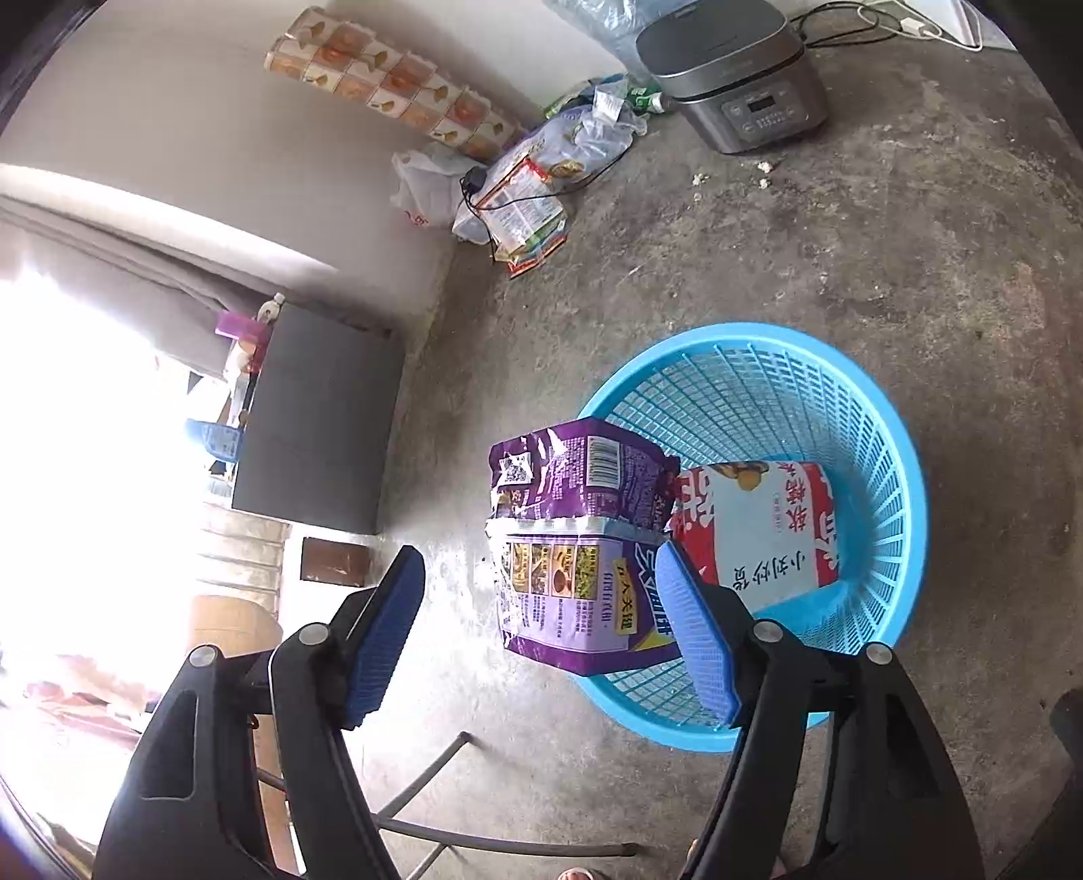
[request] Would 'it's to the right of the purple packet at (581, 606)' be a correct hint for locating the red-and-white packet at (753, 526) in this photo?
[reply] yes
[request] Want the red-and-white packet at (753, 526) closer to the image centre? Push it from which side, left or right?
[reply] right
